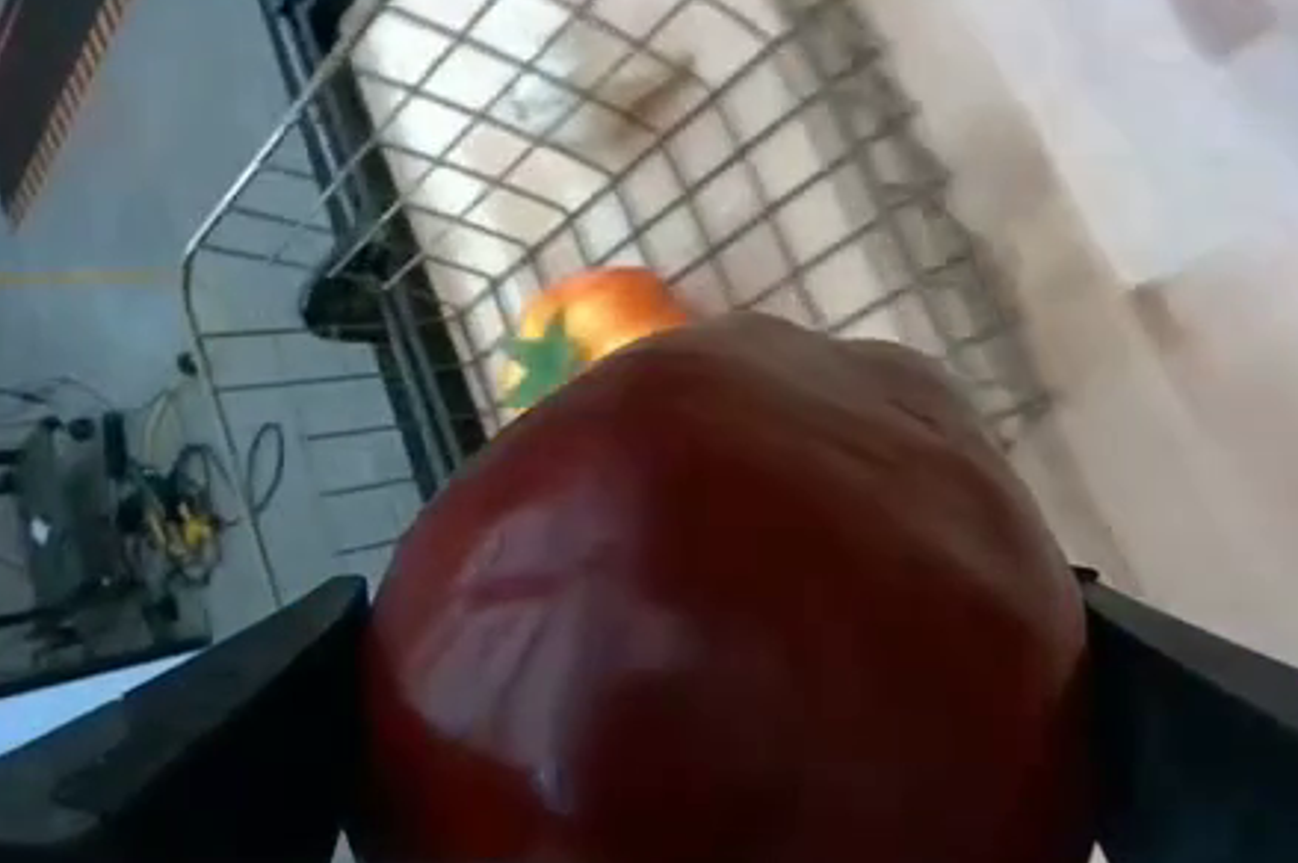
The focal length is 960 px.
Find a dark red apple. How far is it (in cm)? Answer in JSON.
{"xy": [722, 622], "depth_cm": 7.6}
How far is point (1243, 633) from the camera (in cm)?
26.3
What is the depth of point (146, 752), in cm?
6.6
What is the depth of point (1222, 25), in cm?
25.2
